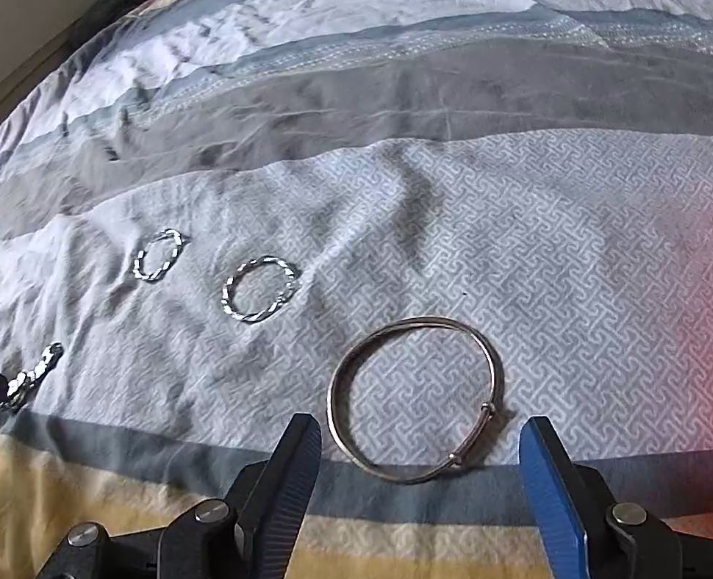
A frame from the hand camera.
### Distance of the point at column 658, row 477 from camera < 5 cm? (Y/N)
N

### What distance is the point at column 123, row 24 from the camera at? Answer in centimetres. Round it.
Around 105 cm.

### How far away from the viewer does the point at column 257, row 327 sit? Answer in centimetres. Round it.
That's 22 cm.

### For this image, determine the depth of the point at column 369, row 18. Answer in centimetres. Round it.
Around 46 cm.

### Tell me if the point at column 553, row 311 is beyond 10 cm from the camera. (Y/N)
Y

